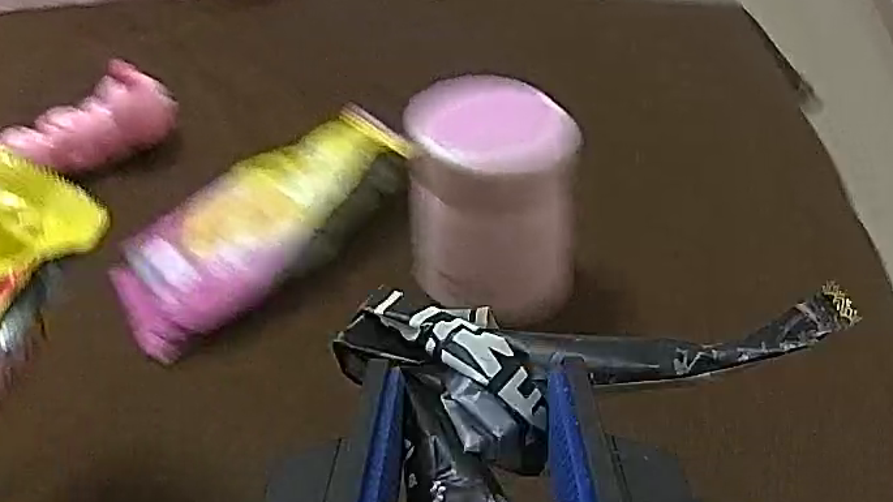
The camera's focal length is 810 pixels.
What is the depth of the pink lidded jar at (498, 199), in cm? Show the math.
Actual size ≈ 5.5 cm
Endpoints: (409, 196), (575, 203)
Size in pixels = √((575 − 409)² + (203 − 196)²) = 166 px
Depth = focal length × actual size ÷ size in pixels = 810 × 5.5 ÷ 166 = 26.8 cm
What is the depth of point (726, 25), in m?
0.461
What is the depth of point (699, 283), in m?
0.288
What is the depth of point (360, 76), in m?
0.412
